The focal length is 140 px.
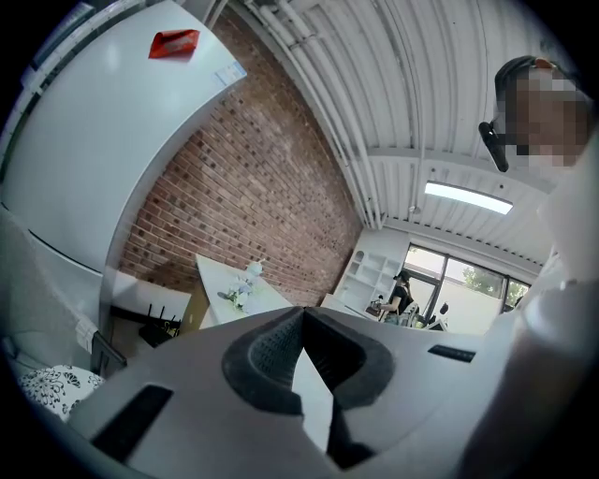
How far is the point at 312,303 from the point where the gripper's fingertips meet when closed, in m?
2.651

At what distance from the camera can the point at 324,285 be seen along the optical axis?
8.599ft

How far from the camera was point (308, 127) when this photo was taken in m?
1.343

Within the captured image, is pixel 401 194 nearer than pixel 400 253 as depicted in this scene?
Yes

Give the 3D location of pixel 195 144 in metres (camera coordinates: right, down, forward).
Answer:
(-0.713, -0.633, 0.715)

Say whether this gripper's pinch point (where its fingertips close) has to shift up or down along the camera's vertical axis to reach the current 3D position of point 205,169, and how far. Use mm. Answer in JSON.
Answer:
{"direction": "up", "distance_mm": 536}

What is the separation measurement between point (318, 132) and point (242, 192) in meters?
1.198

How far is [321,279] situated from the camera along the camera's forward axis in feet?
8.104

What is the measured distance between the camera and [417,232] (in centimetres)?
256.8

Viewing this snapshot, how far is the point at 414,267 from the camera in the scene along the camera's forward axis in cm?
271.4

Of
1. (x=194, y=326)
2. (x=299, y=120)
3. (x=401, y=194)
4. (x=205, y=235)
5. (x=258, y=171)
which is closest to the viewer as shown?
(x=194, y=326)

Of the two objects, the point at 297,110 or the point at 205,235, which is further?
the point at 297,110

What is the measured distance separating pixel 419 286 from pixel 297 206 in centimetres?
319.6

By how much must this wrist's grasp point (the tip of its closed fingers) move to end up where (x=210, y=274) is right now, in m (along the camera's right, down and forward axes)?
(-0.503, 0.144, 0.571)

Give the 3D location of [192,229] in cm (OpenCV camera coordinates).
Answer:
(-79.0, -6.4, 88.0)

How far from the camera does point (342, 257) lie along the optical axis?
2.859 meters

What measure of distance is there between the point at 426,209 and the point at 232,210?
10.323 ft

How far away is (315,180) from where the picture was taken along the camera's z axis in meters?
1.669

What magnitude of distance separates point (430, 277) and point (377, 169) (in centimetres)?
259.9

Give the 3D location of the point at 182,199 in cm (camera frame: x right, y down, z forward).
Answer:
(-80.6, -26.3, 77.4)

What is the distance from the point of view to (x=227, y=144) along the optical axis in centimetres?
87.2

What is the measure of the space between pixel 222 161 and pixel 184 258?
0.778 m

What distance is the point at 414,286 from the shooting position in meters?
2.588

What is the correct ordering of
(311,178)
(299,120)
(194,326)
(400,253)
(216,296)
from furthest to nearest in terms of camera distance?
(400,253)
(311,178)
(299,120)
(194,326)
(216,296)

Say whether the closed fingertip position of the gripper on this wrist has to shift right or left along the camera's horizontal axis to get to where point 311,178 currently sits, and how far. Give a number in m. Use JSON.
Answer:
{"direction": "right", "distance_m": 0.112}

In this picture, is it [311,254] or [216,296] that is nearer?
[216,296]

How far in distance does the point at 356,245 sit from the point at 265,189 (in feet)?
8.884
